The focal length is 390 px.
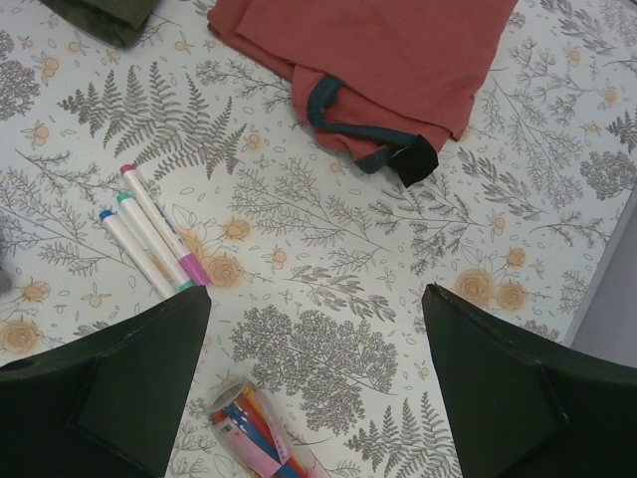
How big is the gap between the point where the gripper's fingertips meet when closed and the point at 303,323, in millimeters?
212

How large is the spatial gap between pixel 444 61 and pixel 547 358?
1.126 ft

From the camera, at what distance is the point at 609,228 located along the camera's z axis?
0.41m

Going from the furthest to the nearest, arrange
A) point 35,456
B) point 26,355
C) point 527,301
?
point 527,301 > point 26,355 > point 35,456

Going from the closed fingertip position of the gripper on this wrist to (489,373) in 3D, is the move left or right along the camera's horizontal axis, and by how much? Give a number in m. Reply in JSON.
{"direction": "right", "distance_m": 0.042}

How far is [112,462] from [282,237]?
278 mm

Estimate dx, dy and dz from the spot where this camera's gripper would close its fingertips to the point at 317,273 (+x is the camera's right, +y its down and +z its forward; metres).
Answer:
(0.000, 0.008, 0.209)

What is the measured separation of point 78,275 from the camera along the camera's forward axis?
12.85 inches

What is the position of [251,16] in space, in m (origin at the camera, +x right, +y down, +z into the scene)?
(-0.060, -0.201, 0.343)

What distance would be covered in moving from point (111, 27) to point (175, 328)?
0.33 m

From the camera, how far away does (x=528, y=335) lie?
9.4 centimetres

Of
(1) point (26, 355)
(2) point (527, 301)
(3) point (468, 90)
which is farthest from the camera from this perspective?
(2) point (527, 301)

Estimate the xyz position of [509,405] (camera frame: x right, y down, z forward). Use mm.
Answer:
(40, 34, 82)

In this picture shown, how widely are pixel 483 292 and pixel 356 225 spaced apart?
14.2 centimetres

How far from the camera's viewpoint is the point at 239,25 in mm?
342

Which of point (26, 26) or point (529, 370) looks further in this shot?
point (26, 26)

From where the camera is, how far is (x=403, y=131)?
0.35 meters

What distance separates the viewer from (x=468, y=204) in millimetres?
384

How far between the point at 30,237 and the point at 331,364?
0.917 feet

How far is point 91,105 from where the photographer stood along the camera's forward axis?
0.33 meters

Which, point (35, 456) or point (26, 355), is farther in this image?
point (26, 355)

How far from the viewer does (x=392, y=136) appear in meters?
0.35

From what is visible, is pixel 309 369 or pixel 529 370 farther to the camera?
pixel 309 369

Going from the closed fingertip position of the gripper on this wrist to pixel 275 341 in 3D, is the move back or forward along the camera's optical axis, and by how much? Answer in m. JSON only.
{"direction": "forward", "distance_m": 0.200}

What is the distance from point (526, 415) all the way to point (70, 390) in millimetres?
84

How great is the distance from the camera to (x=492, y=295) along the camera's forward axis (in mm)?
383

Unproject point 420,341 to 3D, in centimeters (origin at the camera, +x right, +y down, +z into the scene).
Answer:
(9.6, 9.2, 37.0)
